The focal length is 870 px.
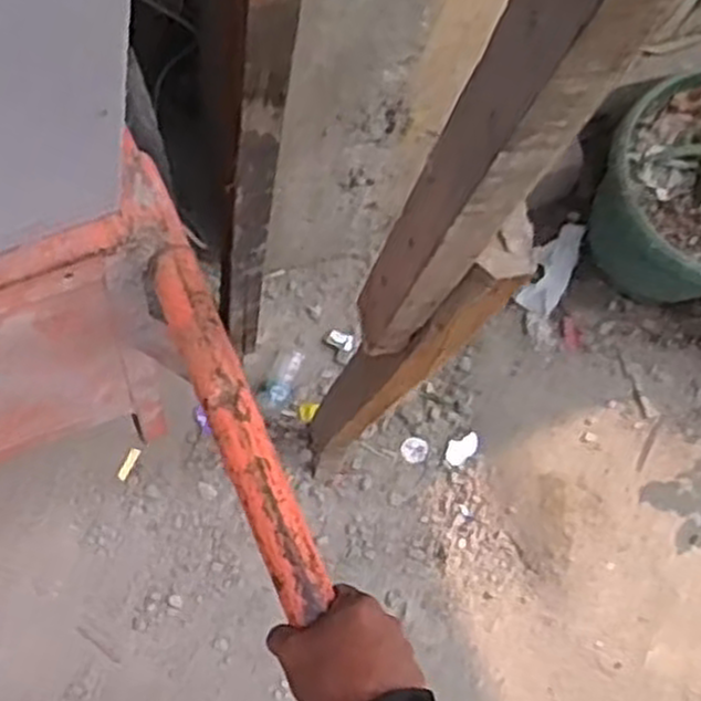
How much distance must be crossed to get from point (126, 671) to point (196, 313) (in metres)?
0.836

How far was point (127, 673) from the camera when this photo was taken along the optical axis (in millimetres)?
1275

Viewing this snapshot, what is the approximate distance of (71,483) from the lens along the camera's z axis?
53.69 inches

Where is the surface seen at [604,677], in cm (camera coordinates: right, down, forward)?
(38.9, 51.3, 137.9)

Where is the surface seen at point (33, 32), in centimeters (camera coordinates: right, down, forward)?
(-17.0, -16.7, 47.3)

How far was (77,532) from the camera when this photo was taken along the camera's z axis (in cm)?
134.0

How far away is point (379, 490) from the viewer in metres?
1.447

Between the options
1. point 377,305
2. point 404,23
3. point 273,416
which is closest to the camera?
point 377,305

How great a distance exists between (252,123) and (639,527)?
960 millimetres

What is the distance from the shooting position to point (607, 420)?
1.490 m

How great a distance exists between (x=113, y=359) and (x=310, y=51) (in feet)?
1.324

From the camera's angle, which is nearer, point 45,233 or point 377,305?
point 45,233

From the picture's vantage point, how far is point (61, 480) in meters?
1.365

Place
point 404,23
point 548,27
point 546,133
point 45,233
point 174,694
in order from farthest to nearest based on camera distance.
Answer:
point 174,694 → point 404,23 → point 45,233 → point 546,133 → point 548,27

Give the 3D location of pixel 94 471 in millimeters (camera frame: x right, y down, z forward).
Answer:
(-421, 198, 1376)

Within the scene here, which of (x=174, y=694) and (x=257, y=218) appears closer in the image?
(x=257, y=218)

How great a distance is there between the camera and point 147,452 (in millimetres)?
1390

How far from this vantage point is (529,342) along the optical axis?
1513 mm

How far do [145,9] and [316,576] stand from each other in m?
1.033

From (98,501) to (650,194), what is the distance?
0.935m

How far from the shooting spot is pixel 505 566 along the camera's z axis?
1.423m

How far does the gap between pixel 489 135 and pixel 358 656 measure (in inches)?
12.25

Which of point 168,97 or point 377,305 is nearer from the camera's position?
point 377,305
